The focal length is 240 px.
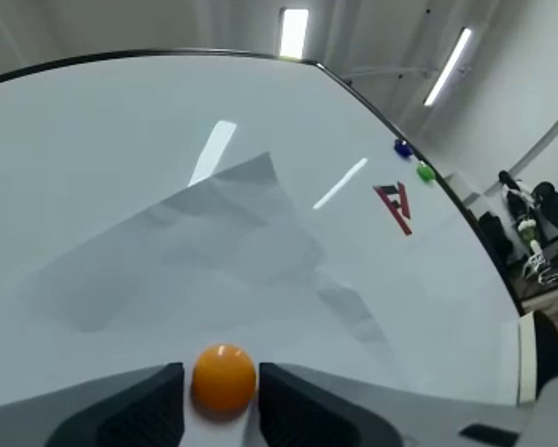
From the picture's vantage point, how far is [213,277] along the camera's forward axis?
0.13m

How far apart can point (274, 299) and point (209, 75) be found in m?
0.28

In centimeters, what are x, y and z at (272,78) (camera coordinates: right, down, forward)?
(-0.2, -20.8, 32.5)

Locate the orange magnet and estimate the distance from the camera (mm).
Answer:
[223, 379], 93 mm

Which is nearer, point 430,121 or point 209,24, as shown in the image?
point 209,24

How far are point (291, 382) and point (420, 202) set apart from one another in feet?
0.85

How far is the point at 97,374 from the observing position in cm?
7.6

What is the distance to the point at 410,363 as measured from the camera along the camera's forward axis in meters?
0.15

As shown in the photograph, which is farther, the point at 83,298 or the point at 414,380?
the point at 414,380

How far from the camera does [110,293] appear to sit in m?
0.10

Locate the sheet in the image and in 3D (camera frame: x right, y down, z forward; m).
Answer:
[193, 239], at (-0.050, 0.009, 0.135)

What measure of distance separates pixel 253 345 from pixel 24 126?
260 mm

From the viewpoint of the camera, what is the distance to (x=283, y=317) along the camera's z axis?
13.0cm

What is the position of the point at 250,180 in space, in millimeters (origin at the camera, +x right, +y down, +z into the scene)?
(-21, -33, 182)

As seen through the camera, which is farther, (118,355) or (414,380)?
(414,380)

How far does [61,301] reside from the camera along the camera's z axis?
0.09 metres

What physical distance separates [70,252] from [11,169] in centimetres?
9.9

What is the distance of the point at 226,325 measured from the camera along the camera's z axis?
0.376 ft

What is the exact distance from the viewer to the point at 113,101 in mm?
187
